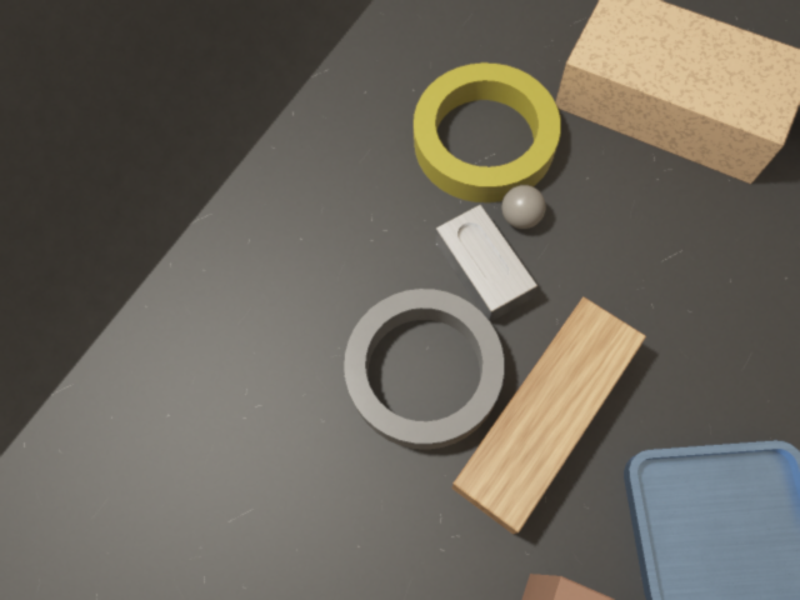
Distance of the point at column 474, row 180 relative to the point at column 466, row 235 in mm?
42 millimeters.
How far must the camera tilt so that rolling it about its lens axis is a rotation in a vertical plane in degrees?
69 deg.
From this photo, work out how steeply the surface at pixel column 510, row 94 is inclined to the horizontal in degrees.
89 deg.
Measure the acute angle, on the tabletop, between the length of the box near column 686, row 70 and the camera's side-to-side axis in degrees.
27 deg.
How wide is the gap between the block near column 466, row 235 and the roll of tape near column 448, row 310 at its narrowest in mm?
6 millimeters.
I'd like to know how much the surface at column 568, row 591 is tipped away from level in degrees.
0 deg.
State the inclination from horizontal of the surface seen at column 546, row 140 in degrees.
0 deg.
